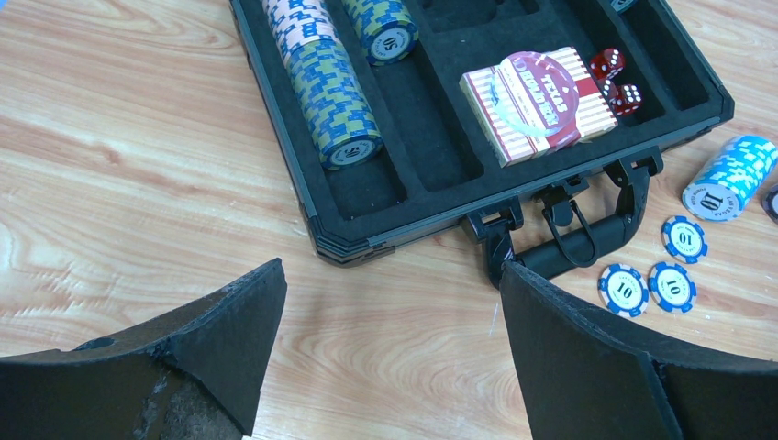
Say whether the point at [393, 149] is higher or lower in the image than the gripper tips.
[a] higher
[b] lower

[a] higher

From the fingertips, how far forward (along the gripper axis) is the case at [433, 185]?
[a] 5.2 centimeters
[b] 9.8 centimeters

[b] 9.8 centimeters

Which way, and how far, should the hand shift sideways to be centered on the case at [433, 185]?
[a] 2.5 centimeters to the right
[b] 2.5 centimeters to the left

[a] 2.5 centimeters to the right

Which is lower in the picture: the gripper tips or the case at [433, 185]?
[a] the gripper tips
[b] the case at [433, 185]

[a] the gripper tips

